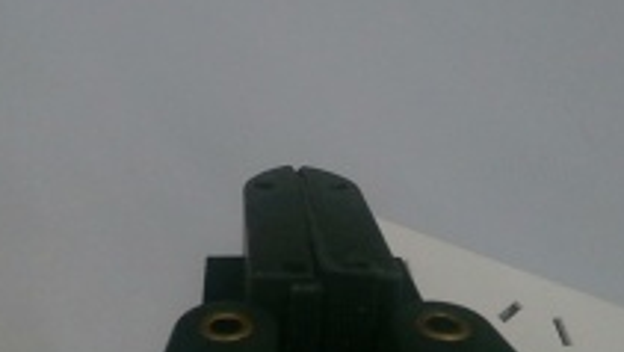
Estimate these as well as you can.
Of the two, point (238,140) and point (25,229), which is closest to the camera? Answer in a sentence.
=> Point (238,140) and point (25,229) differ in depth, and the closer of them is point (25,229).
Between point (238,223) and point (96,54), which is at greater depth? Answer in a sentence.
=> Seen from the camera, of point (238,223) and point (96,54) the further one is point (96,54).
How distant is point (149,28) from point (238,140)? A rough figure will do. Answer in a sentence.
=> The segment joining point (238,140) and point (149,28) has a length of 3 inches.
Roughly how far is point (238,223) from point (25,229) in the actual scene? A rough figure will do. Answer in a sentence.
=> Point (25,229) lies at a distance from point (238,223) of about 3 inches.
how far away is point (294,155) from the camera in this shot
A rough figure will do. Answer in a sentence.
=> From where the picture was taken, point (294,155) is about 9 inches away.
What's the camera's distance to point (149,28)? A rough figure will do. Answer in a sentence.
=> The distance from the camera to point (149,28) is 10 inches.
